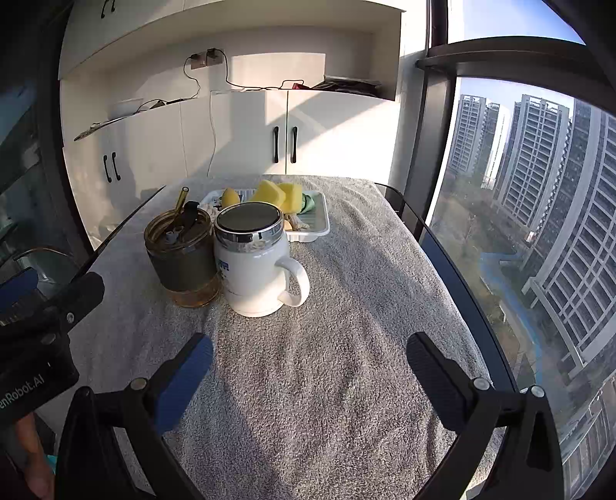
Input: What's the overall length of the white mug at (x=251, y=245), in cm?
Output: about 13.6 centimetres
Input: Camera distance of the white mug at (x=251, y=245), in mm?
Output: about 227 millimetres
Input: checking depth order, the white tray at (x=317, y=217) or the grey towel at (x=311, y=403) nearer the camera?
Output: the grey towel
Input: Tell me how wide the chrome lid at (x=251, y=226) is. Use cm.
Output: about 7.1 centimetres
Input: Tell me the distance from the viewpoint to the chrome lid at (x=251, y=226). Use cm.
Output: about 22.6 centimetres
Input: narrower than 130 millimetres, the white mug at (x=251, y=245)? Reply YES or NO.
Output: YES
